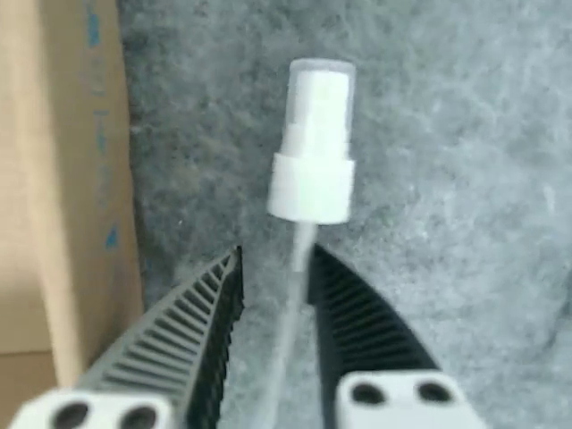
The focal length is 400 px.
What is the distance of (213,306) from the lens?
10.5cm

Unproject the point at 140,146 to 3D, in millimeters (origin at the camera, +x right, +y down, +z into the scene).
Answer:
(-48, -24, 134)

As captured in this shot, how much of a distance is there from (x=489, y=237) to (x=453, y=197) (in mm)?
21

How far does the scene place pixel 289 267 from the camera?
146 mm

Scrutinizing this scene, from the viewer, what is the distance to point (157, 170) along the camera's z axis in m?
0.135

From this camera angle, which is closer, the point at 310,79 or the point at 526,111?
the point at 310,79

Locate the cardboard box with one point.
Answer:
(63, 179)

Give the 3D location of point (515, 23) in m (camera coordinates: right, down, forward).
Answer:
(0.077, -0.064, 0.134)

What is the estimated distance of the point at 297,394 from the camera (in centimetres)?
15.4

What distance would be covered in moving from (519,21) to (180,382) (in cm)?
14.9

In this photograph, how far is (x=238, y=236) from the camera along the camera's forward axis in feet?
0.466

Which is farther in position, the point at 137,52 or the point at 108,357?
the point at 137,52

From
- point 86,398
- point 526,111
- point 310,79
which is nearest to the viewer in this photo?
point 86,398

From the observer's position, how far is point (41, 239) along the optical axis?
0.249 feet

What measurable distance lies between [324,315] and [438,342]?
0.249 ft

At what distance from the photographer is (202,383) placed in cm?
8.6

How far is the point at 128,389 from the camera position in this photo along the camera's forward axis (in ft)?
0.261

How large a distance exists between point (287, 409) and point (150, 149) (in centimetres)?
10.8
